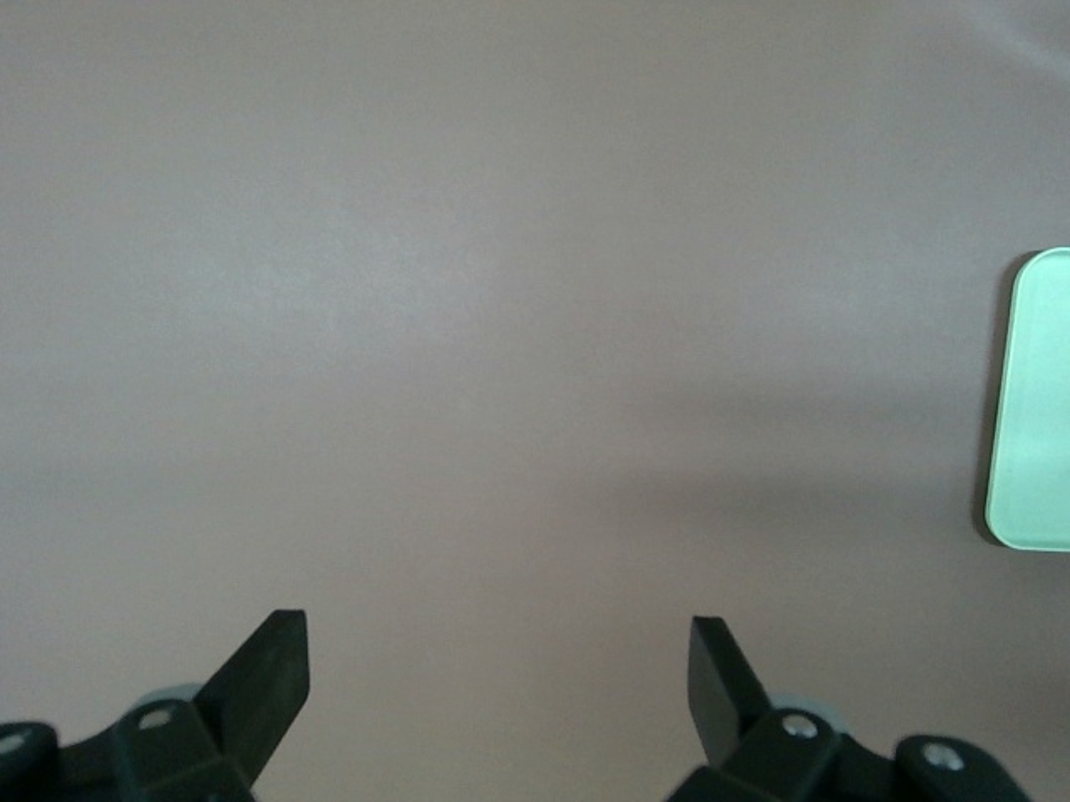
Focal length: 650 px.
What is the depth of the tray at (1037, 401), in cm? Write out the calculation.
Actual span: about 25.9 cm
Opposite edges: (1026, 259), (1026, 550)
Span in pixels = 550 - 259 = 291 px
Distance = focal length * actual span / span in pixels = 650 * 25.9 / 291 = 57.9 cm
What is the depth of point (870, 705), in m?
0.605
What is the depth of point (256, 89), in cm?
55.9
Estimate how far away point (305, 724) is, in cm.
61.9
